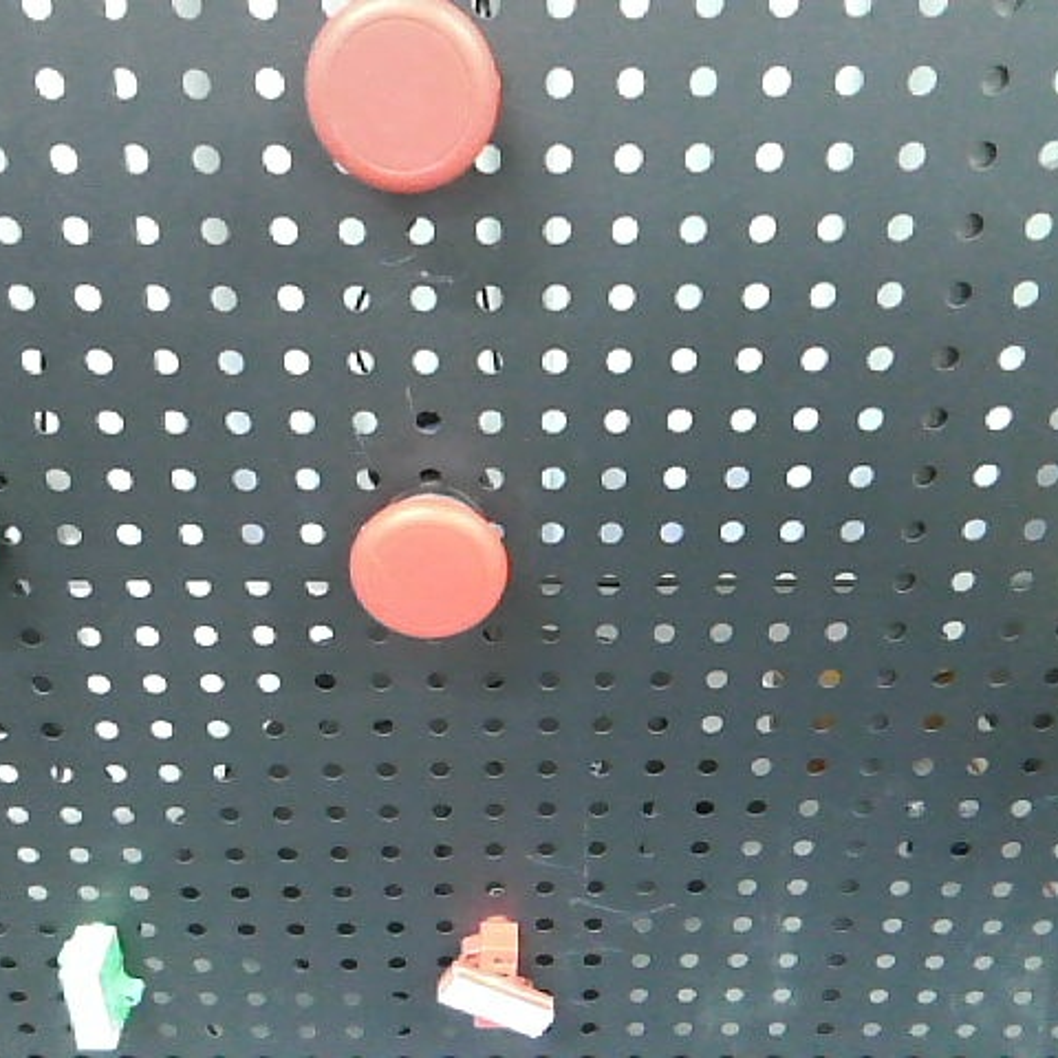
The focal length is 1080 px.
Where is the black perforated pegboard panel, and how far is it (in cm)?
(115, 360), 26.3 cm
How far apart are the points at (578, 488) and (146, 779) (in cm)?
15.7
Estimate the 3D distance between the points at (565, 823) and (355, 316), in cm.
16.6
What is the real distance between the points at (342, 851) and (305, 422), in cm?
14.1
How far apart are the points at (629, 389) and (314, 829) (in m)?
0.165
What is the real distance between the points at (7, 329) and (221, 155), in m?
0.069
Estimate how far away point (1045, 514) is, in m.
0.285
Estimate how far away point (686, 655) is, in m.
0.301
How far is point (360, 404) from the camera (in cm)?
27.0
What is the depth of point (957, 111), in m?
0.240
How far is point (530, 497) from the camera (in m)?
0.281
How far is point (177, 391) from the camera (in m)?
0.267
